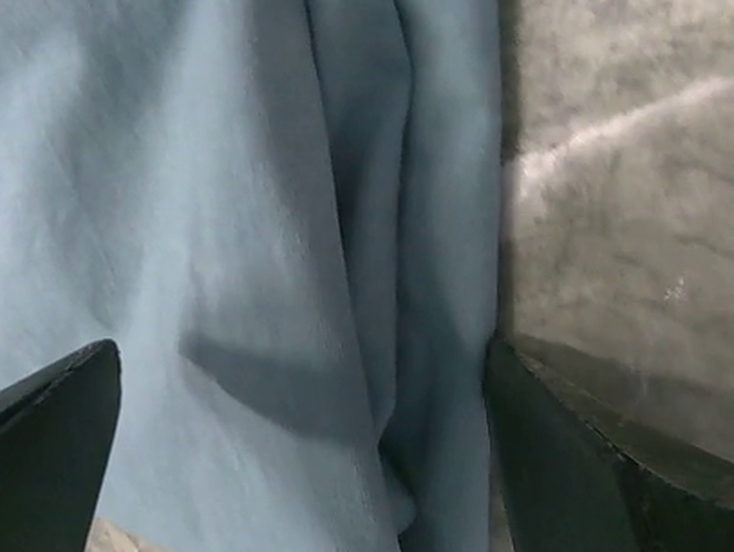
| less depth (the spot at pixel [317, 38] vs the spot at pixel [409, 462]) | spot at pixel [317, 38] |
| 3D distance between the spot at pixel [329, 120] and the spot at pixel [299, 299] (centimeters) | 4 |
| front-most of the spot at pixel [219, 53], the spot at pixel [150, 409] | spot at pixel [219, 53] |
